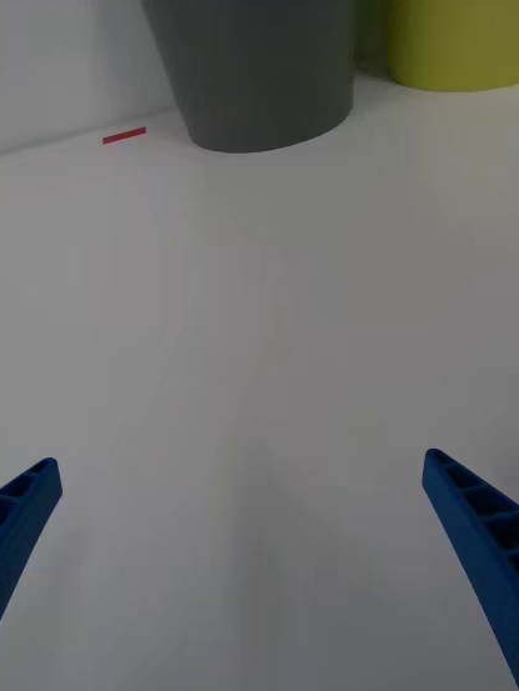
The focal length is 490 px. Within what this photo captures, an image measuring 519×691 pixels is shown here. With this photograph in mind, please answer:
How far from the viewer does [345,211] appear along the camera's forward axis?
0.32 metres

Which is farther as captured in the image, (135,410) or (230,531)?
(135,410)

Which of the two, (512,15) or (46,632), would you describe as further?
(512,15)

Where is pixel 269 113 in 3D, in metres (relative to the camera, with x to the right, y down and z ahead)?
(0.008, -0.185, 0.384)

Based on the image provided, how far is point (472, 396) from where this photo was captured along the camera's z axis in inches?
8.05

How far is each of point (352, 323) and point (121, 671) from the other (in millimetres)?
171

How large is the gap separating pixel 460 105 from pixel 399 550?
381 millimetres

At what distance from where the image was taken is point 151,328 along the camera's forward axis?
0.27m

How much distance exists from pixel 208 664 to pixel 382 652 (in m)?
0.05

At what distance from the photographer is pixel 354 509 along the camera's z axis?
18.0 centimetres

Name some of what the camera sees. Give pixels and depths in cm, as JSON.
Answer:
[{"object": "gray bin", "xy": [249, 38], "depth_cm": 34.2}]

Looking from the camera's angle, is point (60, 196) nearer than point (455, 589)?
No

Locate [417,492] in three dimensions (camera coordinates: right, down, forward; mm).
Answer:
(57, 53, 180)

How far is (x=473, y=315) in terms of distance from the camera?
9.31 inches

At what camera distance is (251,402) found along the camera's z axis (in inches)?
8.71

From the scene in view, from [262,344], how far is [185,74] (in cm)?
25.8

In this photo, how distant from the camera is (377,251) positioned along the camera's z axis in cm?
28.4

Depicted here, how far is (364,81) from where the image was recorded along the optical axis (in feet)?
1.59
